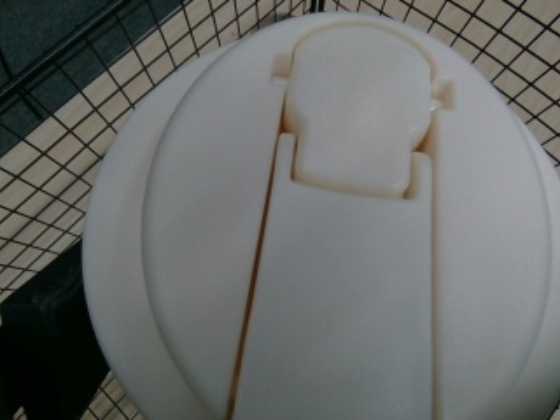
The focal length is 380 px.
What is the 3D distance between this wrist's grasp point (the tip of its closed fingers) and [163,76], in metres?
0.248

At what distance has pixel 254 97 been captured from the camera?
69mm

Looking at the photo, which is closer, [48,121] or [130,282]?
[130,282]

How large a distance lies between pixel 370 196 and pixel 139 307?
1.61 inches

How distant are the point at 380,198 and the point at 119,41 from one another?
1187mm

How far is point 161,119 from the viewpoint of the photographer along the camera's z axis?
0.250 feet

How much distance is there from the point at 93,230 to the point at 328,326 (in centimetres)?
4.3

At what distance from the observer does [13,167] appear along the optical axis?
280 millimetres

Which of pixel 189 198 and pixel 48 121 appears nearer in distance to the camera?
pixel 189 198

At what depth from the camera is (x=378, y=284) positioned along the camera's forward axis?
2.18 inches

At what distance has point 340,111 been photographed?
6.7cm

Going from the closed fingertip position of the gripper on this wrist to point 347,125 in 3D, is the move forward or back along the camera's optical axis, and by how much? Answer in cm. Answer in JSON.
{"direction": "back", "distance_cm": 4.8}

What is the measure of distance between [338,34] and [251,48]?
0.017 meters

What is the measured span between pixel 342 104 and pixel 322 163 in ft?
0.042

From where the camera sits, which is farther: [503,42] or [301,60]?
[503,42]

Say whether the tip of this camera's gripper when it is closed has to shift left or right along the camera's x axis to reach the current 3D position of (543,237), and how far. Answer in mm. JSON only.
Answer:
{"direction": "right", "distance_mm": 31}

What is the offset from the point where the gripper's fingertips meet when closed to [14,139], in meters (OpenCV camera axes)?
(-0.693, -0.190, 0.860)

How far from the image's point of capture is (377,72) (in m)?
0.070

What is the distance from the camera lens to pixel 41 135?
0.287 metres

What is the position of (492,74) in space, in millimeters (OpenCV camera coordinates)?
(173, -110, 306)

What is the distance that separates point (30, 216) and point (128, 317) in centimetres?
24.6

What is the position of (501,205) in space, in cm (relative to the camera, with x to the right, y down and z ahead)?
(3.6, -0.1, 6.1)

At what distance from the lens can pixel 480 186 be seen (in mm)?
62

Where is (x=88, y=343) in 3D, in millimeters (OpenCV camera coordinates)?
(-35, 24, 69)

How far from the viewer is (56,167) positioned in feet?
0.920
